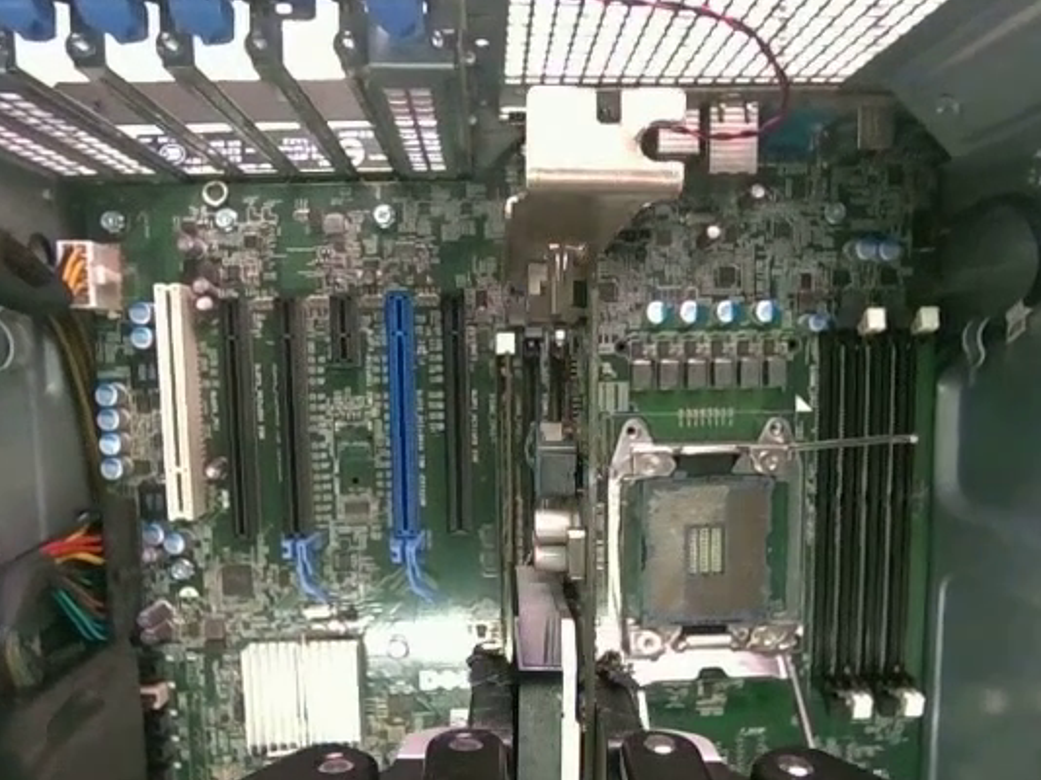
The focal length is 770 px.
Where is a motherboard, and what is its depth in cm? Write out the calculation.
Pixel: (344, 418)
Edge pixels: (117, 491), (927, 459)
Size in the image = sqrt((927 - 117)^2 + (491 - 459)^2) = 811 px
Real size: about 31.4 cm
Distance = focal length * real size / size in the image = 770 * 31.4 / 811 = 29.8 cm
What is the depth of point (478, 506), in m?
0.294
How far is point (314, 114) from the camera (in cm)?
21.5
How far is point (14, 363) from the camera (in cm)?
24.5
